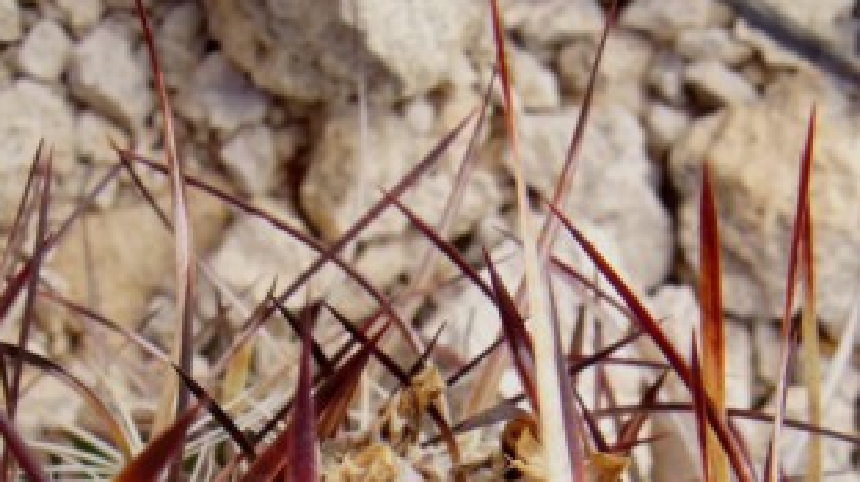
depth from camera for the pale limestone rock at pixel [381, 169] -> 277 millimeters.
